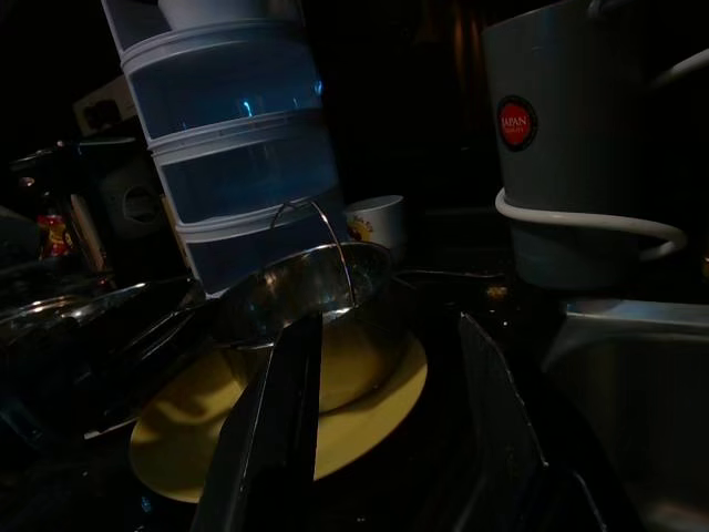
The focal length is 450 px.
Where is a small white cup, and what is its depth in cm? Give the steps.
Location: (374, 218)
Edges: (347, 232), (405, 227)
Apparent size = √((405 − 347)² + (232 − 227)²) = 58 px
Physical size ≈ 7.6 cm
Distance from the camera = focal length × physical size / apparent size = 450 × 7.6 / 58 = 59.0 cm
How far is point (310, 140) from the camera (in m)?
0.565
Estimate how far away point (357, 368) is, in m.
0.297
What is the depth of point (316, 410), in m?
0.085
